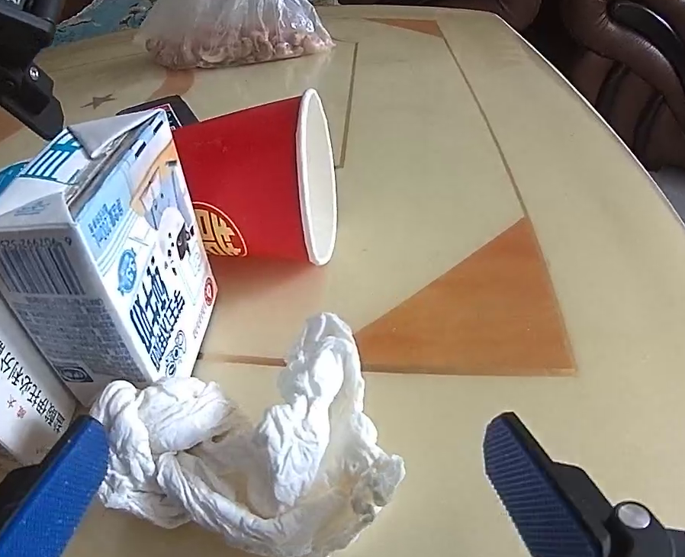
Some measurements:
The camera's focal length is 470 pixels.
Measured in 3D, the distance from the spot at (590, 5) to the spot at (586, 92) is 24.5 cm.
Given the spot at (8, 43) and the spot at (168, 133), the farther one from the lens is the spot at (168, 133).
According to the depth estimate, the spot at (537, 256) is 21.0 cm from the camera.
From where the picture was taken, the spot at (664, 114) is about 104.4 cm away.
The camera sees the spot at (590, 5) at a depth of 88.8 cm.
